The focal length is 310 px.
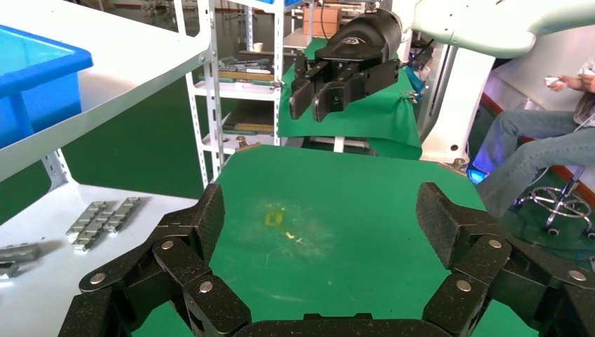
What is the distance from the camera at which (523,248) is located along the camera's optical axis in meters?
0.103

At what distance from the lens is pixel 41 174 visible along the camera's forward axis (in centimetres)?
196.8

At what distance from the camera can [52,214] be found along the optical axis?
71.5 centimetres

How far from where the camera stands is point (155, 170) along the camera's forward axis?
2102mm

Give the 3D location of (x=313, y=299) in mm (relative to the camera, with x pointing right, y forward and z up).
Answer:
(24, 458, -191)

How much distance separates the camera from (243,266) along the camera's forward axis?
499 millimetres

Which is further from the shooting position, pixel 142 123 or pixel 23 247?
pixel 142 123

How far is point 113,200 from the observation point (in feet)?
2.545

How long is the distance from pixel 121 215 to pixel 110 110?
455mm

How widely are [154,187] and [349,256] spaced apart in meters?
1.755

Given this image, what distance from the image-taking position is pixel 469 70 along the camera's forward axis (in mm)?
1771

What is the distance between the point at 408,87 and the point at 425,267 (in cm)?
107.7

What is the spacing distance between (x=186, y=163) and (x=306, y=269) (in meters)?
1.894

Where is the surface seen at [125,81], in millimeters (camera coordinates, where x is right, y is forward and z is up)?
(-248, 435, 130)

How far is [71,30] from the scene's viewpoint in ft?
1.758

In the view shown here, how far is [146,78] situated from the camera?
44.9 cm

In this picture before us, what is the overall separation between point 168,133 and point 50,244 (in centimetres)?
203.0

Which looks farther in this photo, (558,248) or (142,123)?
(142,123)

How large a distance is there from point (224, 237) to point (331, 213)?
8.49 inches

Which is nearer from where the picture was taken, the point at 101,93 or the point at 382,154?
the point at 101,93

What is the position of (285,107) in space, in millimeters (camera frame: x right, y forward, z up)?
(-59, 1396, 298)

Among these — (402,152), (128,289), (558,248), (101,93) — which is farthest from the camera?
(558,248)

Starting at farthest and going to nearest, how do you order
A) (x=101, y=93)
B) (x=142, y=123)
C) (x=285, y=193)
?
(x=142, y=123) > (x=285, y=193) > (x=101, y=93)
